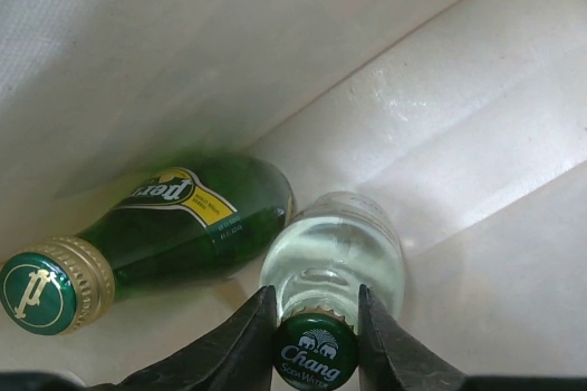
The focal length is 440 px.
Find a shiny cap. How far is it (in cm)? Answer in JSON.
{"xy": [57, 286], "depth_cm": 12.0}
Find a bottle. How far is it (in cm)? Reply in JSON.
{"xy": [205, 216], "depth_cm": 18.5}
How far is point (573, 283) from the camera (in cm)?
27.2
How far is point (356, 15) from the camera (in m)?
0.21
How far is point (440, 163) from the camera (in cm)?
27.4
